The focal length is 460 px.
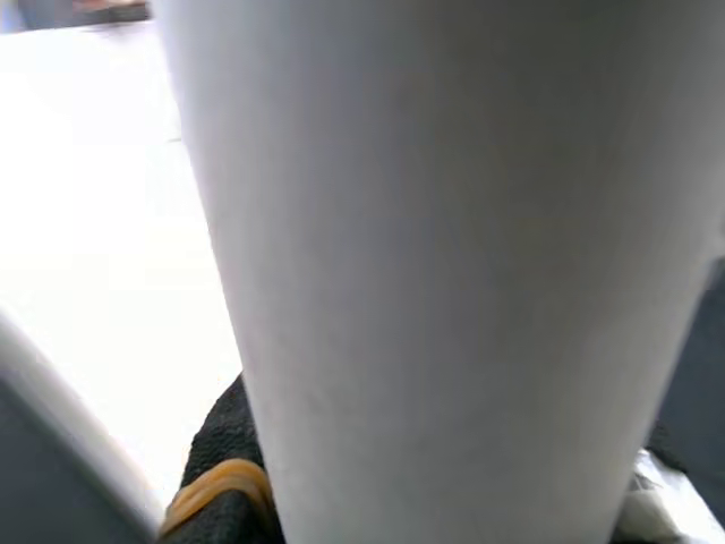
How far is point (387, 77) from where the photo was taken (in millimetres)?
39

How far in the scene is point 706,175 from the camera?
46 millimetres

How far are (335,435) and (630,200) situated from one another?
0.042 meters

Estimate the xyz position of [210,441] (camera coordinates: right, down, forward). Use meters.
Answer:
(-0.022, 0.025, 0.066)

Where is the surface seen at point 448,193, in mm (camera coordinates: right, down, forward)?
(8, -6, 42)

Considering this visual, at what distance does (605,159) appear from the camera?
4.2 cm

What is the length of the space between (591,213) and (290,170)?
29 mm

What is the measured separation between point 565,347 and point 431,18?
0.035 m

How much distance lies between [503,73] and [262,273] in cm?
3.2

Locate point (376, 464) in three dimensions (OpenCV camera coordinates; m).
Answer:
(0.001, 0.025, 0.057)

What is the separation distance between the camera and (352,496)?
0.060m

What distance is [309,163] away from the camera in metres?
0.044

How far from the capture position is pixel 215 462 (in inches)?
2.53

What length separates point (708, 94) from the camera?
0.042 m

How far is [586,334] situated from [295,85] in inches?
1.52

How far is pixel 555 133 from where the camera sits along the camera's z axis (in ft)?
0.132

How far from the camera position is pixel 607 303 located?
1.88 inches
